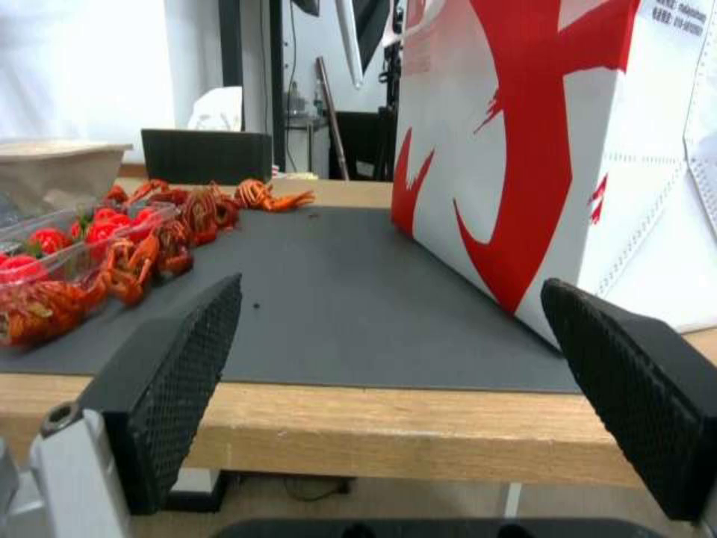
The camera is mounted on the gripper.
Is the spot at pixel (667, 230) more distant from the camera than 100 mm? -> Yes.
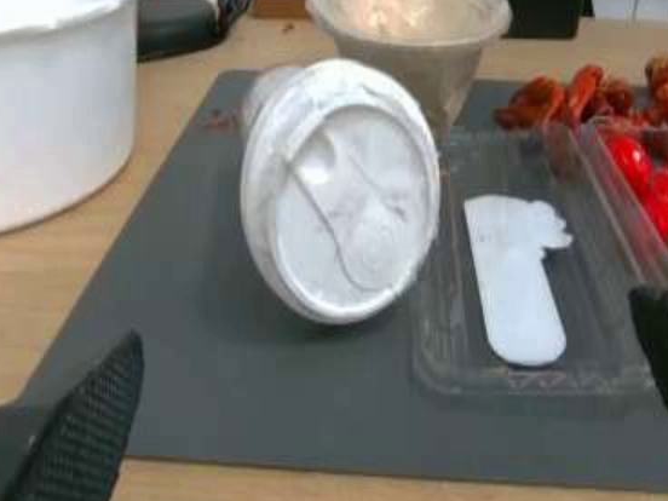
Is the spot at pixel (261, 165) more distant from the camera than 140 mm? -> Yes.
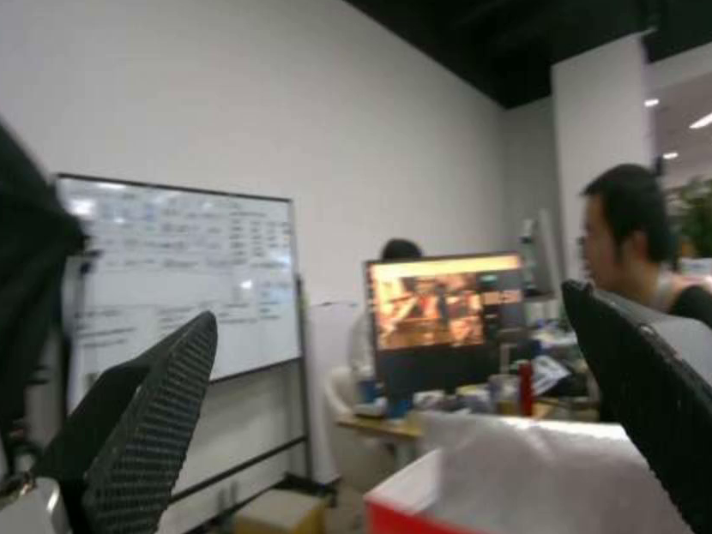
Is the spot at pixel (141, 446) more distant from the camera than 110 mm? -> No.
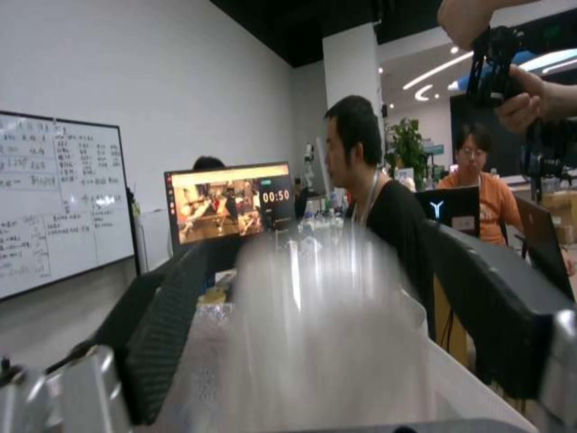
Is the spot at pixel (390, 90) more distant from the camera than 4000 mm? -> Yes.
